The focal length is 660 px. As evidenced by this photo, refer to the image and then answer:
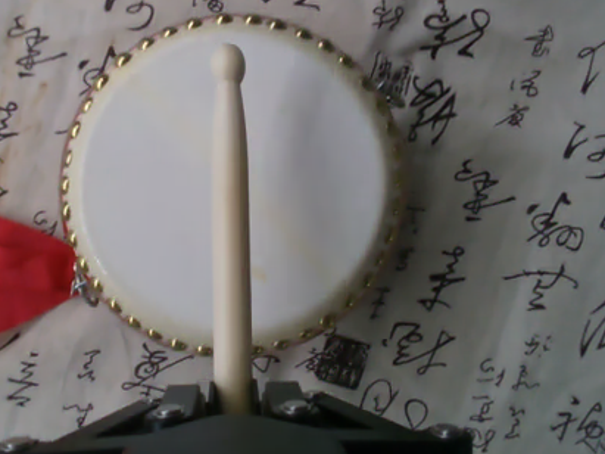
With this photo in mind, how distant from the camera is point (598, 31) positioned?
16.86 inches

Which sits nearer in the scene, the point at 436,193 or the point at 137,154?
the point at 137,154

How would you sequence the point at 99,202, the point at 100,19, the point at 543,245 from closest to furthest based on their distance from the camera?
the point at 99,202 → the point at 100,19 → the point at 543,245

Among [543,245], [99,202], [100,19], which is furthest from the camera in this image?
[543,245]

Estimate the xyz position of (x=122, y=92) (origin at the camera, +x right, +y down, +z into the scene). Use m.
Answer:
(-0.084, -0.063, 0.302)

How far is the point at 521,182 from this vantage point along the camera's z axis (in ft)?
1.42

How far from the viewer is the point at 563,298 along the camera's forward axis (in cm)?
43.9

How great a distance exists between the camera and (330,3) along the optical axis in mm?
413

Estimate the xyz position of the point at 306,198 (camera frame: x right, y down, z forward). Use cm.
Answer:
(0.2, -1.3, 31.0)

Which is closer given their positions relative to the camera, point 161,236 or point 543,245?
point 161,236

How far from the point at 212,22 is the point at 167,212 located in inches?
3.64

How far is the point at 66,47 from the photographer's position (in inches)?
16.16

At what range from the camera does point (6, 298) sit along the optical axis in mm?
402

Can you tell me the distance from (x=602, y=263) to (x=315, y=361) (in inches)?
7.49

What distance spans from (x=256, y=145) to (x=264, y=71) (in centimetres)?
3.4

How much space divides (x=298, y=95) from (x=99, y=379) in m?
0.23

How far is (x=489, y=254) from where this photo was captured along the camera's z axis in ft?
1.43

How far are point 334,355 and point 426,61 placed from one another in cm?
19.4

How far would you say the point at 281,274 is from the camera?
1.020 feet

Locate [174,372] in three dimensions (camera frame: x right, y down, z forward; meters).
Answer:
(-0.082, 0.092, 0.421)

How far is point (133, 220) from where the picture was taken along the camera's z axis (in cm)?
30.4

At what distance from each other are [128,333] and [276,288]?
0.15 meters

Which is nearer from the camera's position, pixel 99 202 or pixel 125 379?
pixel 99 202
